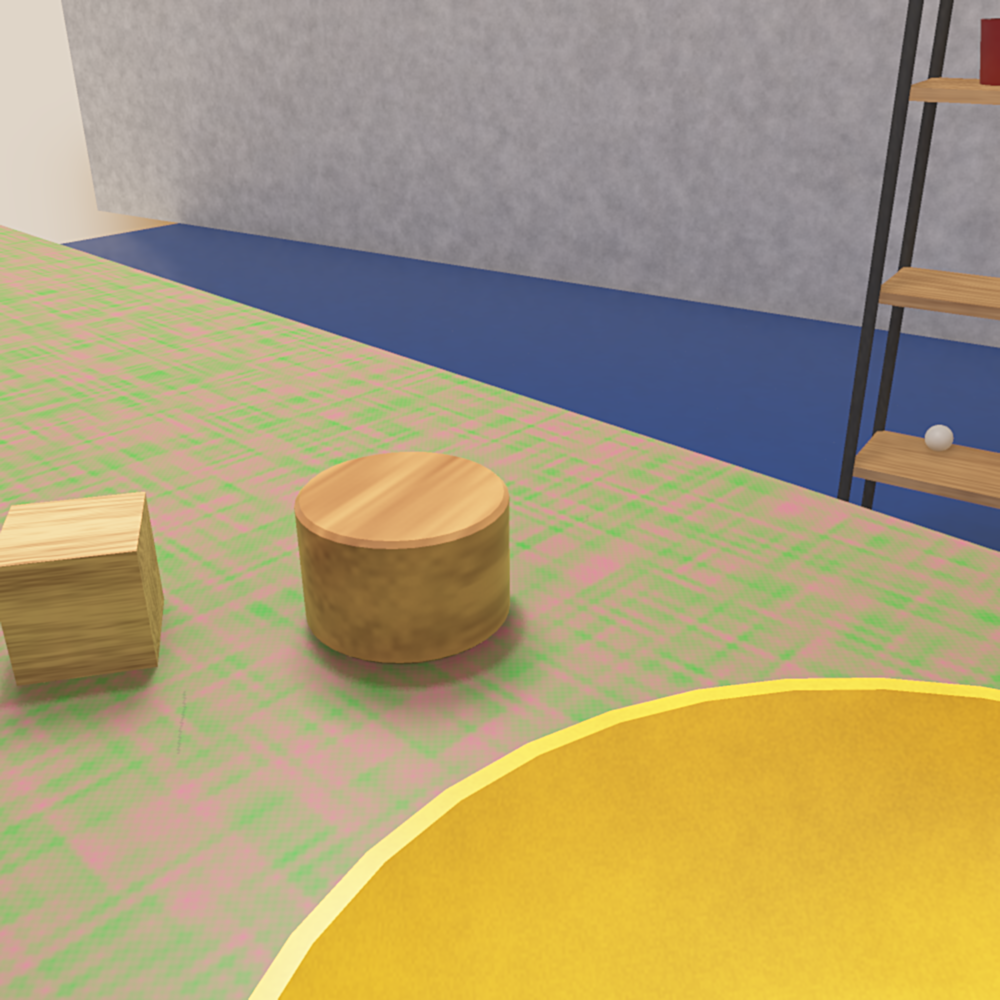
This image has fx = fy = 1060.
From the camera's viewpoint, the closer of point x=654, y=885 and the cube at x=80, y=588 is point x=654, y=885.
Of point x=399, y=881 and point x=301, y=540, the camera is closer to point x=399, y=881.
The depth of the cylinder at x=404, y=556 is 23.5 cm.
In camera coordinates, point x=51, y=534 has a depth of 24.3 cm.
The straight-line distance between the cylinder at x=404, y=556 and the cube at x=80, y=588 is 7.3 cm.
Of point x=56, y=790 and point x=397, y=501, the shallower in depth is point x=56, y=790.
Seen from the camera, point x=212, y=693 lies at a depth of 23.9 cm.
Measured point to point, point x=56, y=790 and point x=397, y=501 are 9.5 cm apart.
